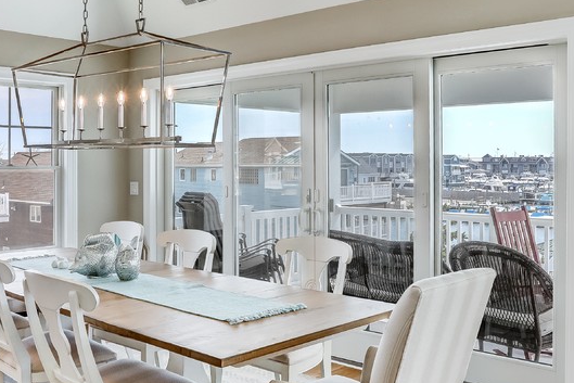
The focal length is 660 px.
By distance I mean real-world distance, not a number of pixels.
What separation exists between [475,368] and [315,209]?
1.46 meters

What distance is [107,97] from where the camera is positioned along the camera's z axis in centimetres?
580

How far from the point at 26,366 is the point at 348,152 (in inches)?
97.9

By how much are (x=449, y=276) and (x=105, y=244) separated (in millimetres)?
1950

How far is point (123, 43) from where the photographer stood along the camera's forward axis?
5.89 meters

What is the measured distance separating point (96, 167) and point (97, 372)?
370 cm

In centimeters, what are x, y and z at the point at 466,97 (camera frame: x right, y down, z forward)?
(103, -54, 396)

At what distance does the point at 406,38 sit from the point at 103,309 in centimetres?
247

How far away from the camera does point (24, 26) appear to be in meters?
5.18

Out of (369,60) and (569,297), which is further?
(369,60)

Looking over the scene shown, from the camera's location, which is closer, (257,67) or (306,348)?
(306,348)

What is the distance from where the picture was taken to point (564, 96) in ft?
11.8

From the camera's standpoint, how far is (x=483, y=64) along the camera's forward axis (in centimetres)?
385

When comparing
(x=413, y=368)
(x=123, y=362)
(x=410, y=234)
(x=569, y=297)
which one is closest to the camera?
(x=413, y=368)

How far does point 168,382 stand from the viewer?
255 cm

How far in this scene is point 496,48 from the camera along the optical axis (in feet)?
12.4

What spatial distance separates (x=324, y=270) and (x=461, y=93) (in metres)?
1.36

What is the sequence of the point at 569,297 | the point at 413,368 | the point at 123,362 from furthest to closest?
the point at 569,297 > the point at 123,362 > the point at 413,368

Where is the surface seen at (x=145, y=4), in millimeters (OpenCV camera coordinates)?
(-1127, -1478, 5299)

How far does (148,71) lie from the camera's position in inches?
228

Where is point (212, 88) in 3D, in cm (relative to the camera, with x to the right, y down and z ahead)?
(-61, -82, 535)

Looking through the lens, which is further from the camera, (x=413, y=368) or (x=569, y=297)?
(x=569, y=297)

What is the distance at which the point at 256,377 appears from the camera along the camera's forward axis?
13.4 ft
